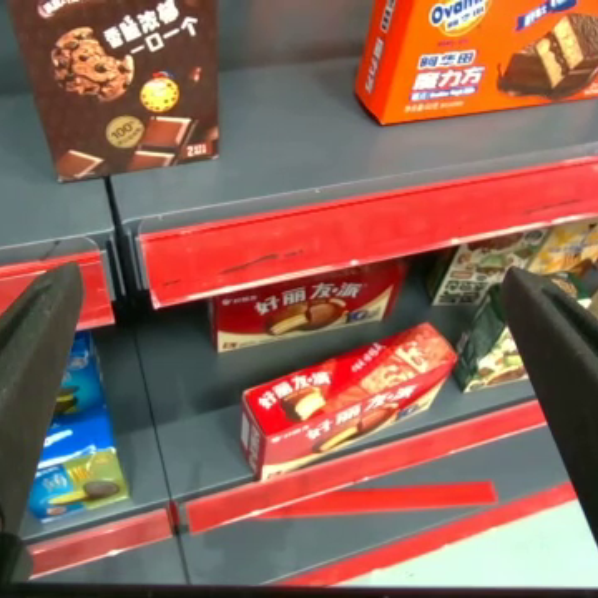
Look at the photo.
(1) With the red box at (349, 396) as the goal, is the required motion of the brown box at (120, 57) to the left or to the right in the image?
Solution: Right
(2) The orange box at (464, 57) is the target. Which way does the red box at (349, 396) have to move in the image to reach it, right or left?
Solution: Right
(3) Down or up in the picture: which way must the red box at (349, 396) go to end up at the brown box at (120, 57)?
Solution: Up
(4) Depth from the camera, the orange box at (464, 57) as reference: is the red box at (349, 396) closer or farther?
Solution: Farther
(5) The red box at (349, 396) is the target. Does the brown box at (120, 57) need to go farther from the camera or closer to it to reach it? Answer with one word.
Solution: Farther
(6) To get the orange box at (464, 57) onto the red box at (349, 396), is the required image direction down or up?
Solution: Down
